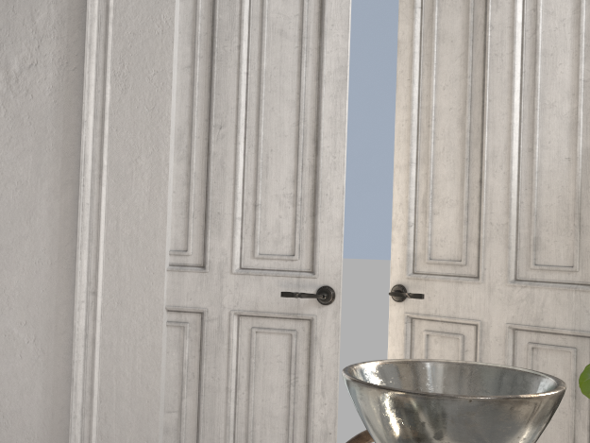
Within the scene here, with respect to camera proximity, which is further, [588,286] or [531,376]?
[588,286]

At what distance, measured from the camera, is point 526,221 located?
3.37 m

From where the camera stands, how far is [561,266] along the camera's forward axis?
3267mm

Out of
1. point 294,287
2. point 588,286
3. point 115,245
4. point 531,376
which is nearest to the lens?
point 531,376

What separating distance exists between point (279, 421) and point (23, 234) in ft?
4.81

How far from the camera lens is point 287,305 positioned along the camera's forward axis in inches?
138

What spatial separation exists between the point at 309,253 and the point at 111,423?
3.84ft

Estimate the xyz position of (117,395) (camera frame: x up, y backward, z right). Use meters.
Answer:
(-0.77, -3.71, -0.78)

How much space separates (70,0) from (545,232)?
2340 millimetres

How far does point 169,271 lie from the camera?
12.0 feet

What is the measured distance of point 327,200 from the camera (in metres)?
3.46

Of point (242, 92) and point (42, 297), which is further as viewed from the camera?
point (42, 297)

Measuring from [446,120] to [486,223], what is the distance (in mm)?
497

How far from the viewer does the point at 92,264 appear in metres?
3.76

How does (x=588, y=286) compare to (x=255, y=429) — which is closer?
(x=588, y=286)

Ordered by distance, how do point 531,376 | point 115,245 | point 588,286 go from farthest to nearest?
point 115,245 → point 588,286 → point 531,376

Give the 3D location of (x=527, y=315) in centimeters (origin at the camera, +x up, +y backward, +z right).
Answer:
(-38, -333, 93)

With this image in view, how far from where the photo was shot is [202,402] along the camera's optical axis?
360cm

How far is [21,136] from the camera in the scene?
3.90 metres

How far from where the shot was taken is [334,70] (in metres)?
3.46

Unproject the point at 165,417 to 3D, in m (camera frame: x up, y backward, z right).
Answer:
(-0.85, -3.68, -0.57)

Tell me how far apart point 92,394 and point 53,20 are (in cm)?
171

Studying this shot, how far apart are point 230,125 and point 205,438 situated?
1.35 m
